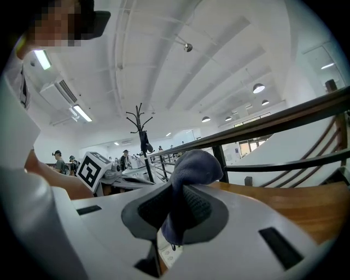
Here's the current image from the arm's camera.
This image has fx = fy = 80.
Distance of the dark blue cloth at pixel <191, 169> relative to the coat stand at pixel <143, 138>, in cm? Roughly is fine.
106
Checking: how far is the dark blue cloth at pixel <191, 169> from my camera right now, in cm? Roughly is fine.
11
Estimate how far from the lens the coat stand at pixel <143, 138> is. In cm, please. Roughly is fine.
106
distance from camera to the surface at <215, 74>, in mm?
3363
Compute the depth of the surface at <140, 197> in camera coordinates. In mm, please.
67
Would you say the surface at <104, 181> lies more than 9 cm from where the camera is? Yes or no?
Yes
